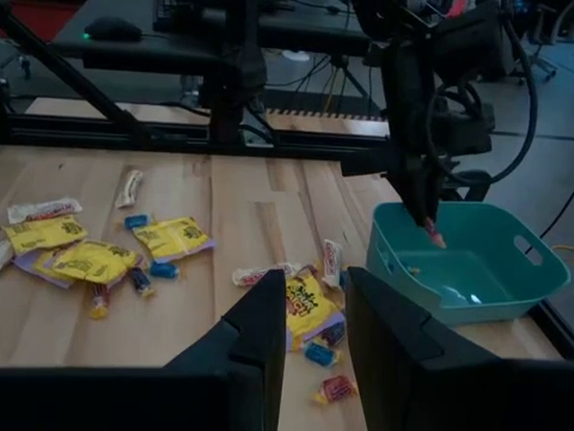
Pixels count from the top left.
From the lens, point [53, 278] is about 39.8 centimetres away.
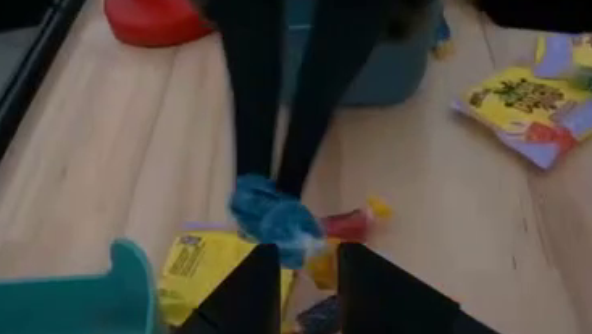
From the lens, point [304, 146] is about 13.6 centimetres away.
